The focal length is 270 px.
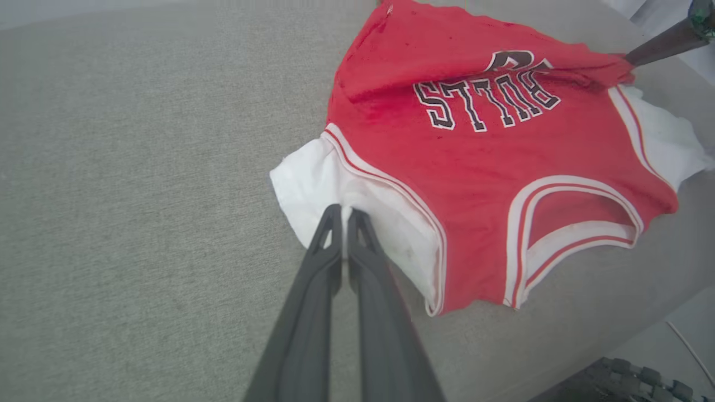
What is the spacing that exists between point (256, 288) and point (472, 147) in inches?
7.98

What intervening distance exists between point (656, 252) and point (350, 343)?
0.925 ft

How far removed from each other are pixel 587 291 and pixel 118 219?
35.3 centimetres

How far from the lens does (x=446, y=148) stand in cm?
23.3

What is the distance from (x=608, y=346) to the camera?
0.201m

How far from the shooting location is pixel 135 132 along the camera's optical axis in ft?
0.696

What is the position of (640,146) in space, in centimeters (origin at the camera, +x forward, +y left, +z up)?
(25.9, -28.2, 4.6)

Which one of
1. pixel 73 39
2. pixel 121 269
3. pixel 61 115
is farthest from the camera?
pixel 73 39

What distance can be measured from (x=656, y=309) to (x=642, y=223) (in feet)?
0.239

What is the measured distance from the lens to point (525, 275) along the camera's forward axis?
19.1 cm

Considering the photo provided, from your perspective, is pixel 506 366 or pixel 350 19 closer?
pixel 506 366

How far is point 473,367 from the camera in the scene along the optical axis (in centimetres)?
18.0

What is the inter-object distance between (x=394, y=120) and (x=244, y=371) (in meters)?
0.214

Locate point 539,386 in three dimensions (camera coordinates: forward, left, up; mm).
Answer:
(187, -130, -138)

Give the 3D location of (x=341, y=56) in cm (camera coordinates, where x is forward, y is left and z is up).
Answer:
(28.3, 1.7, 14.1)

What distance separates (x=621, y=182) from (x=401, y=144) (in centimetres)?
20.3

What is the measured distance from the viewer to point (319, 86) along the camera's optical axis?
257 millimetres

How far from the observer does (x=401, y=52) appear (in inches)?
10.40

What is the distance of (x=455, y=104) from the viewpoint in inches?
10.15

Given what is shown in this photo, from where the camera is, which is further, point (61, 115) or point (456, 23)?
point (456, 23)

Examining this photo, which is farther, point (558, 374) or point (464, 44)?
point (464, 44)

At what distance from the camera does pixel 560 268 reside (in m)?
0.214

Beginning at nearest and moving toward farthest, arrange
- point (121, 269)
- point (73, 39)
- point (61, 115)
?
point (121, 269) < point (61, 115) < point (73, 39)
